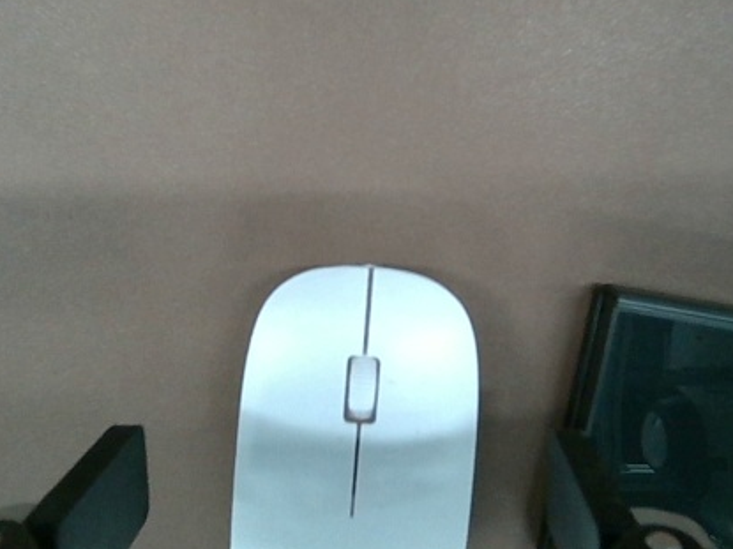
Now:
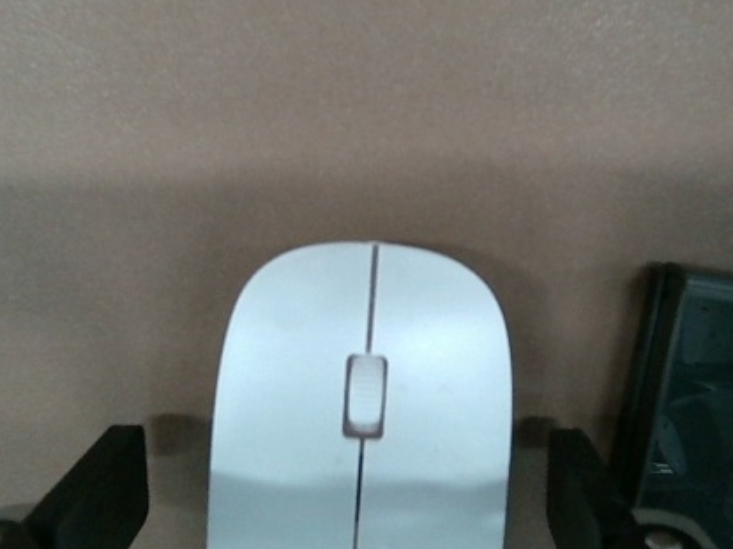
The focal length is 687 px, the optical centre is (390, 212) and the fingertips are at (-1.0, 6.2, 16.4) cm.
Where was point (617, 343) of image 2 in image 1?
[564, 349]
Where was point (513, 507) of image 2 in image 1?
[478, 483]
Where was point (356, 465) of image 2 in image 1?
[354, 445]
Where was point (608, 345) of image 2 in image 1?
[557, 351]
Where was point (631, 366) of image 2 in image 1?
[576, 369]
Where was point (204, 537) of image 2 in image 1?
[230, 497]
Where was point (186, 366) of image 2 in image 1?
[212, 365]
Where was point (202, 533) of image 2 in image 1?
[228, 494]
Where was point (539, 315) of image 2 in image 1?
[502, 325]
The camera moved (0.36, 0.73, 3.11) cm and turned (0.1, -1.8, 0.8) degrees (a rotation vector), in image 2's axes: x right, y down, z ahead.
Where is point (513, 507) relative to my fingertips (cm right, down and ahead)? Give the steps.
Same point in image 1: (478, 483)
Lens distortion: small
Corrected for the turn = (478, 483) rotated by (-0.1, 1.8, -0.8) degrees = (504, 484)
Disparity in y = 484 - 507 = -23 px
Pixels from centre = 484 - 212 = 272 px
Depth = (focal length * move down - pixels from centre * move ahead) / disparity = (687 * 0.73 - 272 * 3.11) / (-23) = (501.51 - 845.92) / (-23) = -344.41 / (-23) = 15.0 cm
Right of the camera = (x - centre x) * depth / focal length = (513 - 390) * 15.0 / 687 = 2.7 cm
Down from the camera = (y - centre y) * depth / focal length = (507 - 212) * 15.0 / 687 = 6.4 cm
From the fingertips = (right, down, depth) - fingertips = (2.7, 6.4, 15.0) - (-1.0, 6.2, 16.4) = (3.7, 0.2, -1.4) cm
Between the fingers? maybe
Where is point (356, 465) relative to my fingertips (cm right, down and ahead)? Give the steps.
Same point in image 1: (354, 445)
Lens distortion: small
Corrected for the turn = (354, 445) rotated by (-0.1, 1.8, -0.8) degrees = (379, 446)
Disparity in x = 379 - 356 = 23 px
Pixels from centre = 379 - 390 = -11 px
Depth = (focal length * move right - pixels from centre * move ahead) / disparity = (687 * 0.36 - (-11) * 3.11) / 23 = (247.32 - (-34.21)) / 23 = 281.53 / 23 = 12.2 cm
Right of the camera = (x - centre x) * depth / focal length = (356 - 390) * 12.2 / 687 = -0.6 cm
Down from the camera = (y - centre y) * depth / focal length = (465 - 212) * 12.2 / 687 = 4.5 cm
From the fingertips = (right, down, depth) - fingertips = (-0.6, 4.5, 12.2) - (-1.0, 6.2, 16.4) = (0.4, -1.7, -4.2) cm
Between the fingers? no
